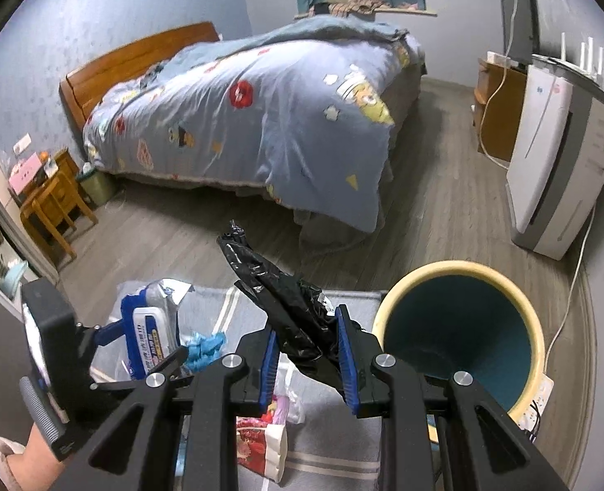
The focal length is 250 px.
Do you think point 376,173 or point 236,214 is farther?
point 236,214

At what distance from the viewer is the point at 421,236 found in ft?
2.316

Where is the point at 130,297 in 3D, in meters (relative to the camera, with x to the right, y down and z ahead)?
(-0.182, 0.053, 0.220)

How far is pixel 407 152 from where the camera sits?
3.447 feet

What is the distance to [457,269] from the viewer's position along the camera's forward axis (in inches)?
12.59

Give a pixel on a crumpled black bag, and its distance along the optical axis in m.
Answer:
(287, 300), 0.115 m

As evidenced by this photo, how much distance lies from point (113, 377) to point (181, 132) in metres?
0.698

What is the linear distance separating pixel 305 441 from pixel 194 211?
0.947 m

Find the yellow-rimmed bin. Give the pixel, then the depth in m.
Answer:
(461, 333), 0.391 m

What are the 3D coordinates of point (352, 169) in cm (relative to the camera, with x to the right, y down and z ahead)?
(9.6, -14.4, 46.4)

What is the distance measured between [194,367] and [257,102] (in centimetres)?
52.6

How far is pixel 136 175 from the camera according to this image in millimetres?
1120

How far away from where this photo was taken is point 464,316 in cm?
36.6

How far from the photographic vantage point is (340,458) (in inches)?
8.31

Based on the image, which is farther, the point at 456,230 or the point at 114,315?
the point at 456,230

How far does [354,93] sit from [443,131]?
113.7 centimetres

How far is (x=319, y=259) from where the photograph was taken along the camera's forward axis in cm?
71.2

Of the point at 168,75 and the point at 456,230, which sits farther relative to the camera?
the point at 168,75

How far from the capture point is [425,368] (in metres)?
0.432
